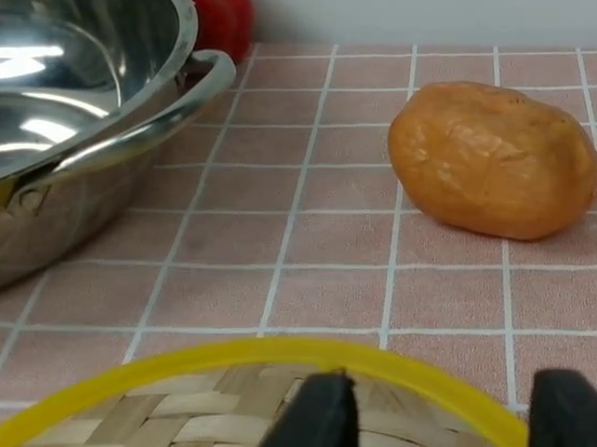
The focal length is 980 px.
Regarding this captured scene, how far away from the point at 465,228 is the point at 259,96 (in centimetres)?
17.6

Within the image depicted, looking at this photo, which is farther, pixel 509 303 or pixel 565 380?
pixel 509 303

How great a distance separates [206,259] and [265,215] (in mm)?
39

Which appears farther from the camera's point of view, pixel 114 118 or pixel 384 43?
pixel 384 43

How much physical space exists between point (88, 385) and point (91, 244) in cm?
11.0

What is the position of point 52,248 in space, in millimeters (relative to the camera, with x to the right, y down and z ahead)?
(-103, 10, 431)

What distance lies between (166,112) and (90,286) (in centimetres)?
8.8

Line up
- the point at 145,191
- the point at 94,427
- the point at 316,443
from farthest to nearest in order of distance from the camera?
the point at 145,191 → the point at 94,427 → the point at 316,443

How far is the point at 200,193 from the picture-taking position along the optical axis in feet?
1.585

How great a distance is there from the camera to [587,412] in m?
0.099

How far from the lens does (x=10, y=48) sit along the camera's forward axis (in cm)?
55.5

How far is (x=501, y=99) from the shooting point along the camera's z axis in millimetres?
406

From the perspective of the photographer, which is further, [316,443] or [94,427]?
[94,427]

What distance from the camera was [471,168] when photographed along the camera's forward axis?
0.396m

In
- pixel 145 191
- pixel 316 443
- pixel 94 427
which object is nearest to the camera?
pixel 316 443

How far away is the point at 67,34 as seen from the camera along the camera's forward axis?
54.6cm

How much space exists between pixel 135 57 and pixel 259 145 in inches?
3.04

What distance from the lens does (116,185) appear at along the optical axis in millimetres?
438

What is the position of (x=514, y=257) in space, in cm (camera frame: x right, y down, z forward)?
(9.2, 1.5, 41.1)

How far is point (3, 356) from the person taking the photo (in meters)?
0.402

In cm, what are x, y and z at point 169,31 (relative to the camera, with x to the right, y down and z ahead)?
(-6.2, -9.3, 48.1)

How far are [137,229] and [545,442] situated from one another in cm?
37.7

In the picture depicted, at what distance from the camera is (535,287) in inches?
15.46
